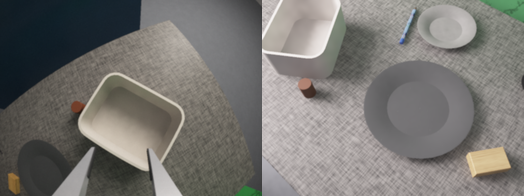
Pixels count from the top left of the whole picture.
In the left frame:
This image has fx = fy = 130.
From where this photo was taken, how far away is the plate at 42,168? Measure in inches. About 12 inches from the camera.
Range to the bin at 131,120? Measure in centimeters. 33 centimeters from the camera.
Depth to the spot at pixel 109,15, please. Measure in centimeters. Around 53 centimeters.
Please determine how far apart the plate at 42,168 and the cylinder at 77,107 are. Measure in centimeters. Around 24 centimeters, point to point.
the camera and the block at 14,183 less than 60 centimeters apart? yes
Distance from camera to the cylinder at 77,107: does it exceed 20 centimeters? yes
